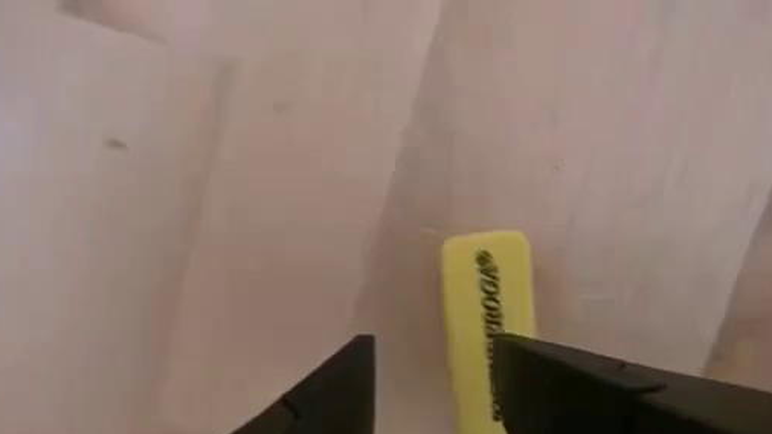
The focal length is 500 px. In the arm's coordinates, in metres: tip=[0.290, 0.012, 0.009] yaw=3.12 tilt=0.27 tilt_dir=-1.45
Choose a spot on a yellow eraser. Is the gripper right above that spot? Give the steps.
Yellow eraser: at (488, 292)
Going straight down, the gripper lands at: (438, 343)
Error right in the image ≈ 0.012 m
Error up in the image ≈ 0.013 m
Image right, in the arm's axes = (cos(yaw), sin(yaw)) = (cos(3.12), sin(3.12)) = (-1.000, 0.022)
Image up, in the arm's axes = (-sin(yaw), cos(yaw)) = (-0.022, -1.000)
Move = error right × image right + error up × image up = 0.012 × (-1.000, 0.022) + 0.013 × (-0.022, -1.000) = (-0.012, -0.013) m
Target = tip + move = (0.290, 0.012) + (-0.012, -0.013) = (0.278, -0.001) m
Length of the move = √((-0.012)² + (-0.013)²) = 0.018 m
Lined up (within 0.02 m)? 0.018 < 0.02, so yes
